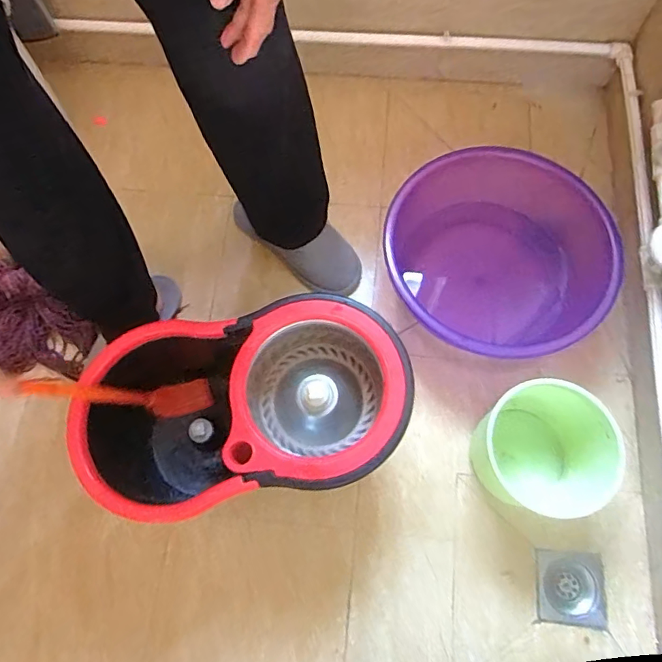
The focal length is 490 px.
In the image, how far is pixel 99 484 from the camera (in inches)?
23.55

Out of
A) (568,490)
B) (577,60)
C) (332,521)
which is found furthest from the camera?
(577,60)

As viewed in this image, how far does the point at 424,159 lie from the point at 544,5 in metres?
0.33

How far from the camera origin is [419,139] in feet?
3.42

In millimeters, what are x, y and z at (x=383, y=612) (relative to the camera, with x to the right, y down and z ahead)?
(76, 411, 719)

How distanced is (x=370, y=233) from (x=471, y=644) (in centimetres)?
69.7

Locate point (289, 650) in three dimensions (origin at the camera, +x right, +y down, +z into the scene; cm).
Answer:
(-5.9, 45.2, 69.6)

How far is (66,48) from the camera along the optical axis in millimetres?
1027

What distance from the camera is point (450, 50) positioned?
1.05 meters

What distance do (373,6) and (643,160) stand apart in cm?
56.3

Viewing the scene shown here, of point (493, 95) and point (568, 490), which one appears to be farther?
point (493, 95)

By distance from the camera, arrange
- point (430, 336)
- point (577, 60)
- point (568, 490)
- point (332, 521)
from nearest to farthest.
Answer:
point (568, 490) → point (332, 521) → point (430, 336) → point (577, 60)

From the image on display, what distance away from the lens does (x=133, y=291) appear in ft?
2.41

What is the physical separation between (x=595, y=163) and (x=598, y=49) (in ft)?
0.70

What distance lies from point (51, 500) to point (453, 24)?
1.11 metres

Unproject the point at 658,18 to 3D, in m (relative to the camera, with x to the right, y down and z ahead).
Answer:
(0.572, -0.547, 0.862)

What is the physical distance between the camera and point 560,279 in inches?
33.39

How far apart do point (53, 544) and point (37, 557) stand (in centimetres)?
2.6

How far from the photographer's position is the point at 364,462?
59.6 cm

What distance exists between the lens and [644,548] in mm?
717

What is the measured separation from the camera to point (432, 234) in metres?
0.96

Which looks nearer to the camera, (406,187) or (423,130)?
(406,187)

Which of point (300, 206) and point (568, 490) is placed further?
point (300, 206)
